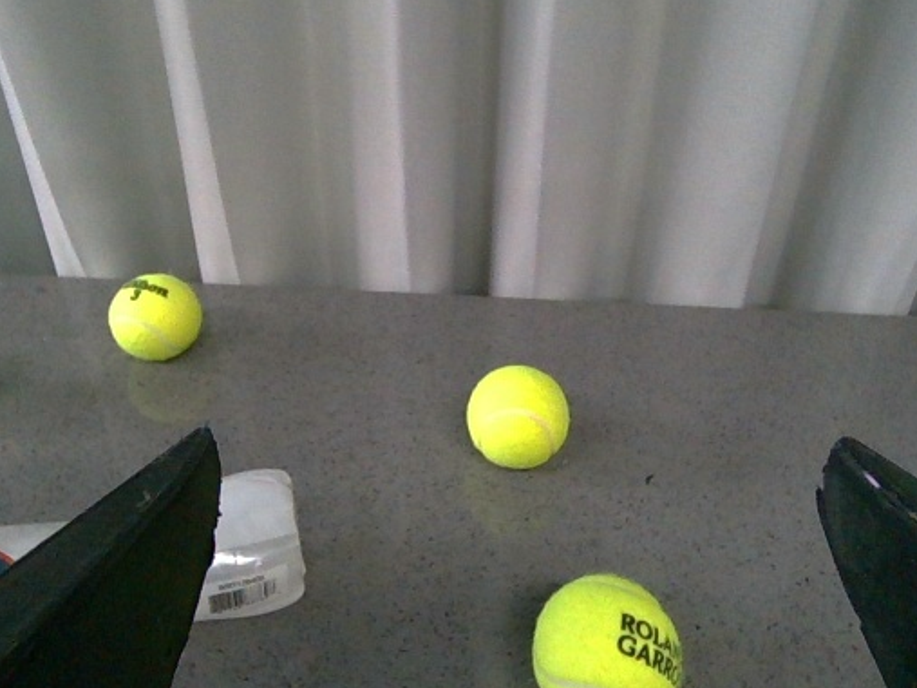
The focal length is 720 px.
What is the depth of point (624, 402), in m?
0.552
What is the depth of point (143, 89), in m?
0.627
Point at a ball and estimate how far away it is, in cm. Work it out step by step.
Location: (606, 645)
Opposite edges: (534, 645), (680, 645)
Size in pixels = 680 − 534 = 146 px
Actual size ≈ 6.5 cm
Depth = focal length × actual size ÷ size in pixels = 720 × 6.5 ÷ 146 = 32.1 cm
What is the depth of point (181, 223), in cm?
70.0
